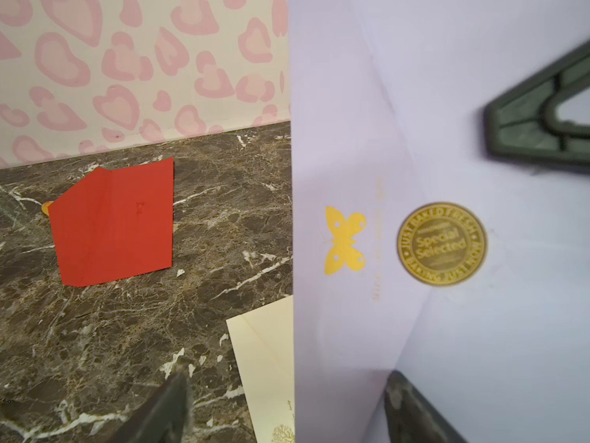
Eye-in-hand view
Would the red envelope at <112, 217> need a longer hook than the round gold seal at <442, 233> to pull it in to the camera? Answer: Yes
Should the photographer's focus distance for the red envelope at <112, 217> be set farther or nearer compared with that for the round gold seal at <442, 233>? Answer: Farther
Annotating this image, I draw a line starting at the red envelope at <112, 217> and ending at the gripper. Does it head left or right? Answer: Right
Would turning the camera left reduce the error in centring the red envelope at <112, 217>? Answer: Yes
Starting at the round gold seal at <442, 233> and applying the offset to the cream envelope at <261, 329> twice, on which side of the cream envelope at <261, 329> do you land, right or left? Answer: Left
